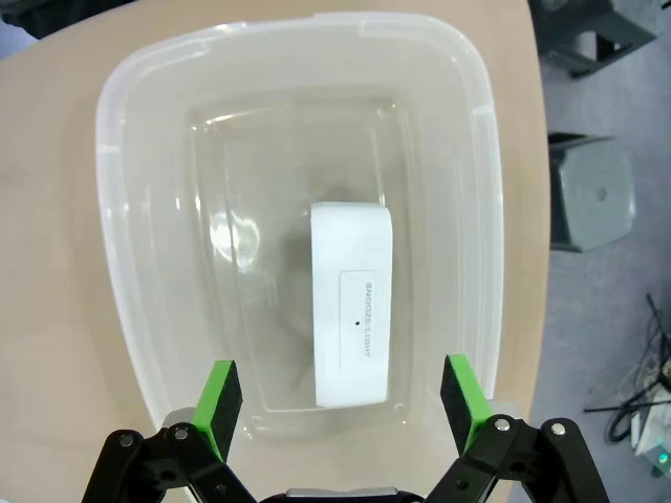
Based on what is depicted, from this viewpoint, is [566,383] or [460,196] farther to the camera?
[566,383]

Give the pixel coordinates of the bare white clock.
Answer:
(353, 318)

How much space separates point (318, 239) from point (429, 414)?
19.9 centimetres

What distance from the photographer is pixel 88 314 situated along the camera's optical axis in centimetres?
29.9

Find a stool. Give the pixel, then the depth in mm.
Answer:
(592, 193), 801 mm

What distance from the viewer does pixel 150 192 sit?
0.213 meters

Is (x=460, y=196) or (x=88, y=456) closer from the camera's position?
(x=460, y=196)

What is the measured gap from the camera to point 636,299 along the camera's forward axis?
4.348 feet

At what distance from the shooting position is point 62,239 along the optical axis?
0.281 m

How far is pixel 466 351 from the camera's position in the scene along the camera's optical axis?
0.790 ft

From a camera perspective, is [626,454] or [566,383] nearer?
[566,383]

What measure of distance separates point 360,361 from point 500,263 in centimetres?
10.6

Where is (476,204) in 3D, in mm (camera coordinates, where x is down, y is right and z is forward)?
(-31, 80, 207)

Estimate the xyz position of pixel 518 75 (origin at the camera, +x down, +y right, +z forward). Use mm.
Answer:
(-153, 153, 269)

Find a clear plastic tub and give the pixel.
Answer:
(137, 272)

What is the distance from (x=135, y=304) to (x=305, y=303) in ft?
0.459

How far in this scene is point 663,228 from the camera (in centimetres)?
126.3

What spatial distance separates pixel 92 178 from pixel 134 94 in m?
0.138

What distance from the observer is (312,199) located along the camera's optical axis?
0.935ft

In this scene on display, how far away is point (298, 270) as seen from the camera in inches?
11.72
